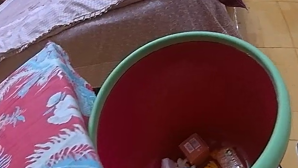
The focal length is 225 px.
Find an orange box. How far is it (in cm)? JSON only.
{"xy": [193, 150], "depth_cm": 40.6}
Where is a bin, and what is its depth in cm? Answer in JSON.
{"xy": [284, 113], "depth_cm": 15.4}
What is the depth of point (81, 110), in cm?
29.0
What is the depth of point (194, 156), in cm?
40.0
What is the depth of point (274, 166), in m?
0.14
